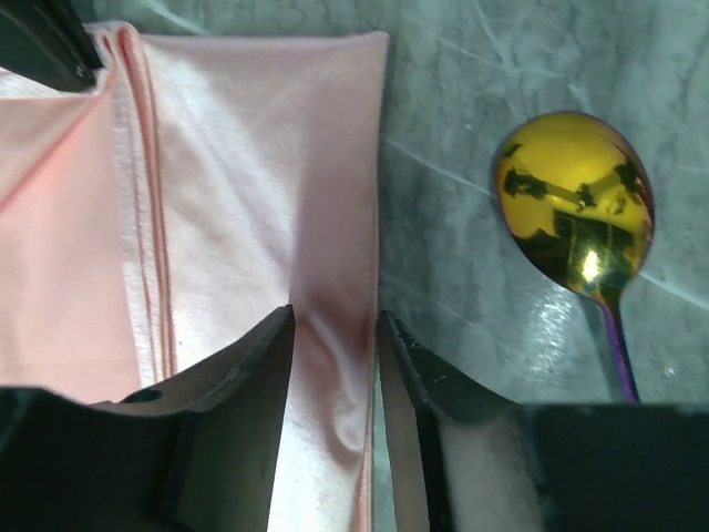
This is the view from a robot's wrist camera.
[INFO] sensor-to-point at (615, 134) distance (cm): 12.2
[INFO] the point at (675, 246) z-depth (cm): 13.1
[INFO] closer to camera (the point at (188, 398) vs the point at (572, 254)): point at (188, 398)
[INFO] the point at (554, 327) distance to camera (cm): 14.3
